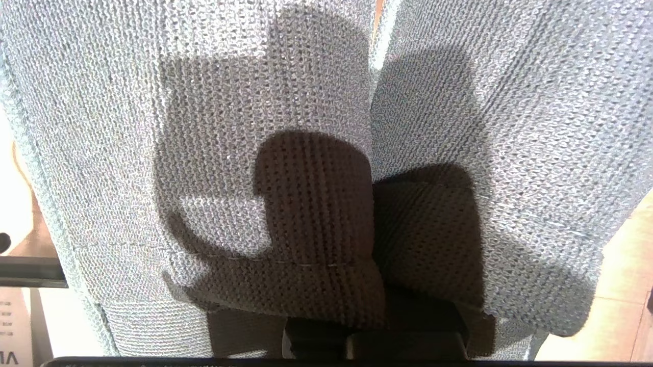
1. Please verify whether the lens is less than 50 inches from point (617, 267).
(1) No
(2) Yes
2
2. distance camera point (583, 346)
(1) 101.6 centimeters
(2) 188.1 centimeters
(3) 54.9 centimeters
3
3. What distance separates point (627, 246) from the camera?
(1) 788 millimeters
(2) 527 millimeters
2
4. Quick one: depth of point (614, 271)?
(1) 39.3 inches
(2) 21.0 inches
2
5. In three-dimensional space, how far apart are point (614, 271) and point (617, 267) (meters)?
0.008 meters.
